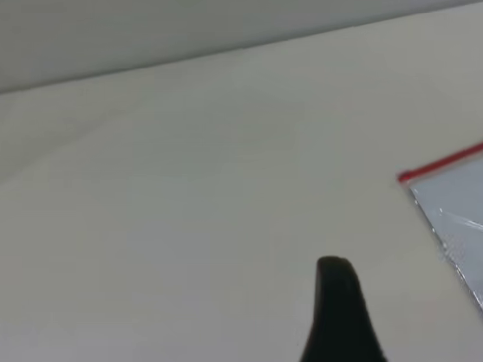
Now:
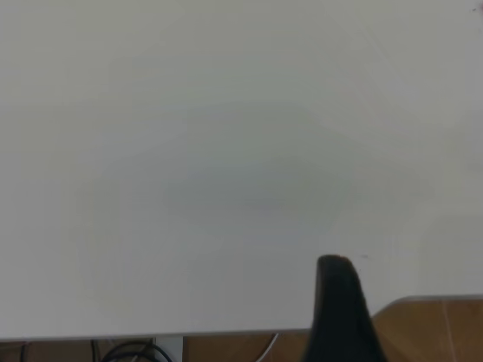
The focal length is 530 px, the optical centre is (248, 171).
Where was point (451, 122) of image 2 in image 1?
[386, 299]
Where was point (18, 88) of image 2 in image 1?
[30, 329]
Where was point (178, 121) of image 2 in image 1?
[168, 336]
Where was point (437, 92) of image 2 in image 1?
[372, 272]
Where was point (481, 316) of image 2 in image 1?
hidden
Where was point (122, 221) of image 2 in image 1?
out of view
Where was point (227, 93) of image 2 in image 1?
[204, 301]
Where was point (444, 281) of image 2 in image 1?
out of view
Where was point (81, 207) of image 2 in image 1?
out of view
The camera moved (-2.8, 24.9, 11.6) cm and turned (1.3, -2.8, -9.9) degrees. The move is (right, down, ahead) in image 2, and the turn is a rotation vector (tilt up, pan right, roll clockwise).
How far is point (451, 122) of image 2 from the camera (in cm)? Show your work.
Match in image 1: (386, 299)
Lens distortion: small
Corrected for the turn = (386, 299) rotated by (-1.3, 2.8, 9.9) degrees = (389, 338)
Disparity in y = 338 − 122 = 216 px
Pixels from centre = 338 − 171 = 167 px
Depth = (focal length × move down − pixels from centre × move ahead) ÷ disparity = (530 × 24.9 − 167 × 11.6) ÷ 216 = (13197 − 1937.2) ÷ 216 = 11259.8 ÷ 216 = 52.1 cm
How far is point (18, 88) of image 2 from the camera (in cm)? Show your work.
Match in image 1: (30, 329)
Lens distortion: small
Corrected for the turn = (30, 329) rotated by (-1.3, 2.8, 9.9) degrees = (34, 302)
Disparity in y = 302 − 88 = 214 px
Pixels from centre = 302 − 171 = 131 px
Depth = (focal length × move down − pixels from centre × move ahead) ÷ disparity = (530 × 24.9 − 131 × 11.6) ÷ 214 = (13197 − 1519.6) ÷ 214 = 11677.4 ÷ 214 = 54.6 cm
